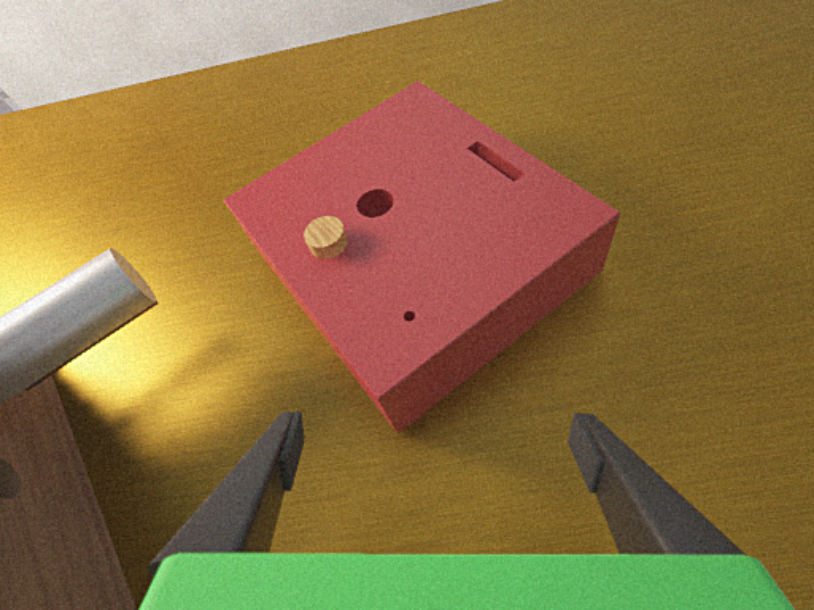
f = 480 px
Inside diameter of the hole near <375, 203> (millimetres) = 17
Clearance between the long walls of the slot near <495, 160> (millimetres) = 7
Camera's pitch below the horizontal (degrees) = 57
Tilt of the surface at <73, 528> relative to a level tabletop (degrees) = 90
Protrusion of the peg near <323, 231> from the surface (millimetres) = 8
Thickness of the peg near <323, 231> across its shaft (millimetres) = 17
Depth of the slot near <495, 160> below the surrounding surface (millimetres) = 8
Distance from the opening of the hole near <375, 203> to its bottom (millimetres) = 12
